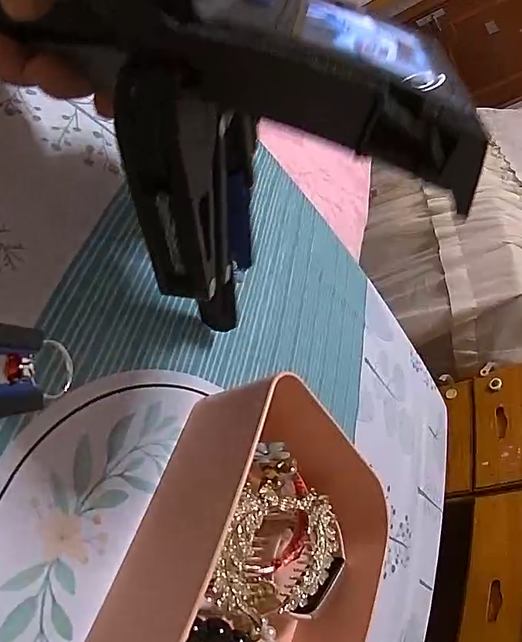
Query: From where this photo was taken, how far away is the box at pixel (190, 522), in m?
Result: Roughly 0.159 metres.
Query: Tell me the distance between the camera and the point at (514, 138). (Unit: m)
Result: Roughly 1.790 metres.
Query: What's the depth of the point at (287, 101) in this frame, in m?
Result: Roughly 0.120 metres.
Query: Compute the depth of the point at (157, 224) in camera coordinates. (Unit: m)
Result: Roughly 0.143 metres.
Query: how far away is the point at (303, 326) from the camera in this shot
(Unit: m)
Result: Roughly 0.322 metres.
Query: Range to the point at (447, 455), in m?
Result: Roughly 1.085 metres.
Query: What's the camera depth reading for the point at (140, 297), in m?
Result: Roughly 0.214 metres.
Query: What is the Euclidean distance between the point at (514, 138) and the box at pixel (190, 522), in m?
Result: Roughly 2.184 metres.
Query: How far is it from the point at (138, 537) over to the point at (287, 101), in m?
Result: Roughly 0.160 metres.
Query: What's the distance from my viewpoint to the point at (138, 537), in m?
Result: Roughly 0.169 metres.
